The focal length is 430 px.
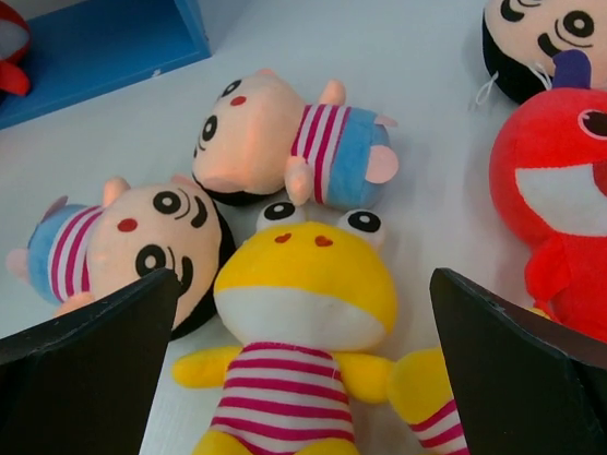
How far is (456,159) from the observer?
1.240 ft

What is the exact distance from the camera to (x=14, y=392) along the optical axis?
0.226 feet

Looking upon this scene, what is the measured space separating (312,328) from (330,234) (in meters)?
0.063

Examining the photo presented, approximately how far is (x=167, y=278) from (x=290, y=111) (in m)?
0.226

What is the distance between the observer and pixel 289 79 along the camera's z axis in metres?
0.469

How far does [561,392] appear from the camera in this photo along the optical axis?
7.3cm

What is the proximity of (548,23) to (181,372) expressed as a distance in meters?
0.376

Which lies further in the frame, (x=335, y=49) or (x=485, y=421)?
(x=335, y=49)

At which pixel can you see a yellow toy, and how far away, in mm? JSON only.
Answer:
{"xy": [297, 358], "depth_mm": 256}

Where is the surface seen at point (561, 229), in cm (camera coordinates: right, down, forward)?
(16.2, 0.1, 26.2)

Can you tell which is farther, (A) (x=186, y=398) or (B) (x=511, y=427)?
(A) (x=186, y=398)

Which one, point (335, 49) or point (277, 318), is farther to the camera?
point (335, 49)

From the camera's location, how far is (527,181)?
26.9cm

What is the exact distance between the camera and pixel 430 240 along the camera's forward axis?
0.345m

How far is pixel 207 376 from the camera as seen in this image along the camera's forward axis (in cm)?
27.7

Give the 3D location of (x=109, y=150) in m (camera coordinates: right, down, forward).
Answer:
(-0.210, -0.084, 0.466)

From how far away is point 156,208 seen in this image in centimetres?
30.2

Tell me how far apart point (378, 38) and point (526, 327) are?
0.453 m
